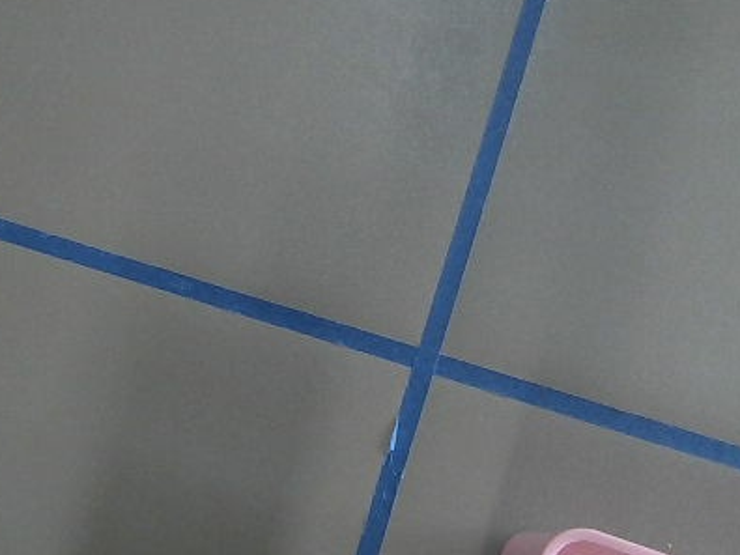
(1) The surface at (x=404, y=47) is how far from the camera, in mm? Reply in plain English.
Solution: Estimated at 424 mm.
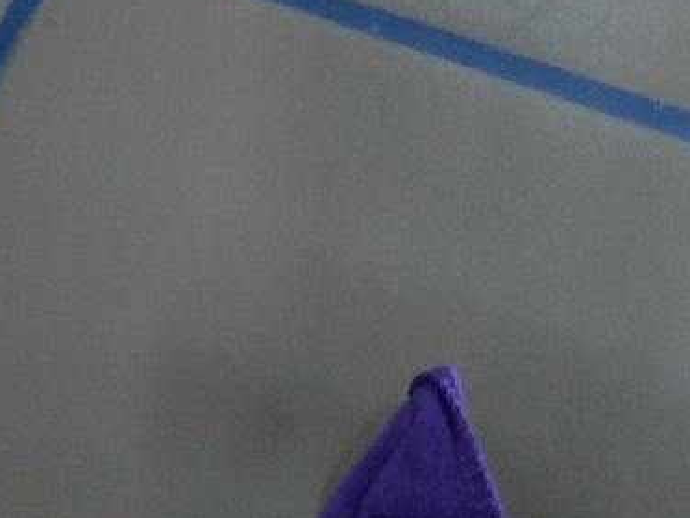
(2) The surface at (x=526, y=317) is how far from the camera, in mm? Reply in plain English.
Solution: Estimated at 257 mm.
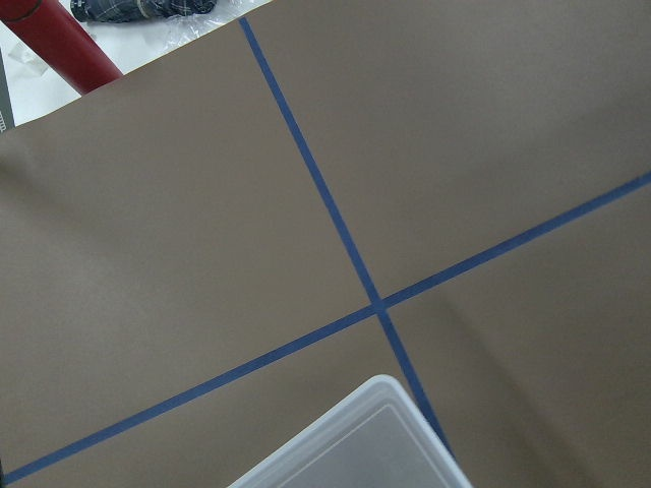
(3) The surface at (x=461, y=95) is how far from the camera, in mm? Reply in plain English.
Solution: Estimated at 496 mm.
